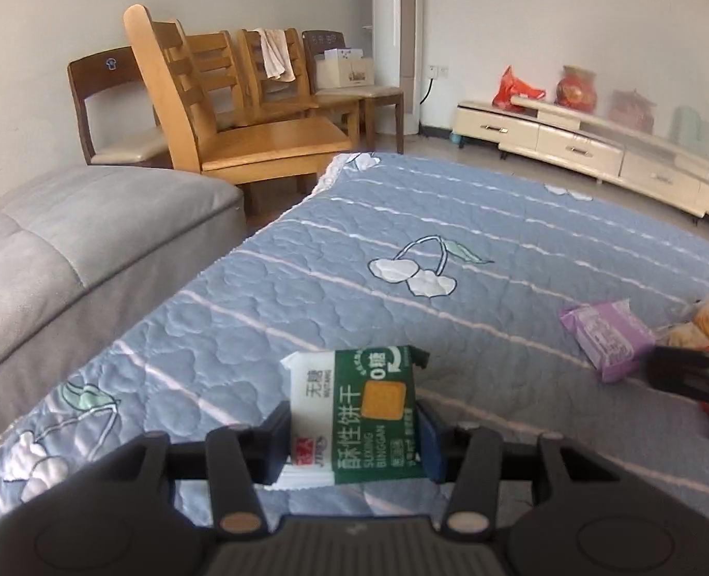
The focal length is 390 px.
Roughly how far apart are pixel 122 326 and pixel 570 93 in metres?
2.514

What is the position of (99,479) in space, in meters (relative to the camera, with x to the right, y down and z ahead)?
(-0.053, 0.038, 0.059)

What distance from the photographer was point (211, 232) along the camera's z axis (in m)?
0.608

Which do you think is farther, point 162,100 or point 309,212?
point 162,100

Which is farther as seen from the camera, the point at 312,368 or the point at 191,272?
the point at 191,272

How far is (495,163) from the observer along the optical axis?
217.5 cm

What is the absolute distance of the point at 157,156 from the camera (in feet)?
3.115

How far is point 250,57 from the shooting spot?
153.4cm

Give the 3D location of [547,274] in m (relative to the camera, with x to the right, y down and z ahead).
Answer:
(0.153, -0.013, 0.280)

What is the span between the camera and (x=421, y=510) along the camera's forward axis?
0.137 m

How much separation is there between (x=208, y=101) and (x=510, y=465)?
47.24 inches

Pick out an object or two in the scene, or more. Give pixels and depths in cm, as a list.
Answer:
- blue quilted table cover (513,247): 31.4 cm
- grey sofa (48,247): 43.4 cm

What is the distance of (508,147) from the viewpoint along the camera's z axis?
2217 mm

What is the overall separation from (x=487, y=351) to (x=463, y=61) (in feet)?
8.846

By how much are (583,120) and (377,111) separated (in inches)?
51.61

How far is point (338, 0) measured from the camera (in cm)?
195.5

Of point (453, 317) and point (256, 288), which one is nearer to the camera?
point (453, 317)

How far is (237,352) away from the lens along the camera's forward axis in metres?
0.214
